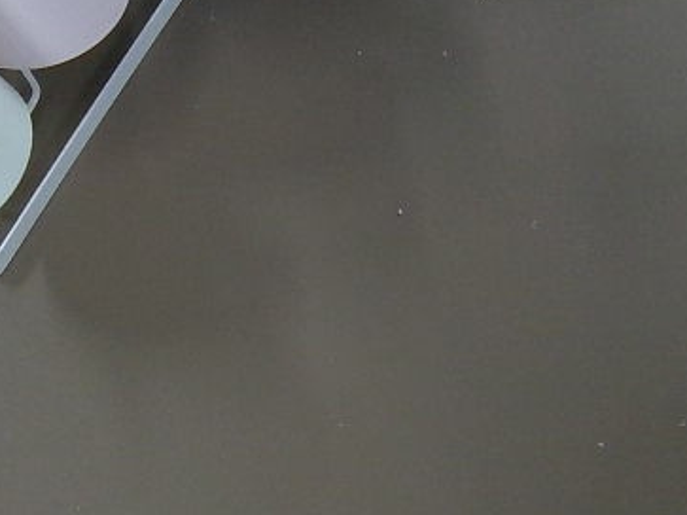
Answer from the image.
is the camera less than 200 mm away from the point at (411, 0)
no
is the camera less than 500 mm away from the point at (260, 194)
yes
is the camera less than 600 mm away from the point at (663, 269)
yes
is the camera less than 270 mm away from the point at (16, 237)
no
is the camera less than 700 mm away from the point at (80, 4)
yes
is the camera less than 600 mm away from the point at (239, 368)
yes
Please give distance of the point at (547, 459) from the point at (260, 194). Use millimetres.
about 173 mm
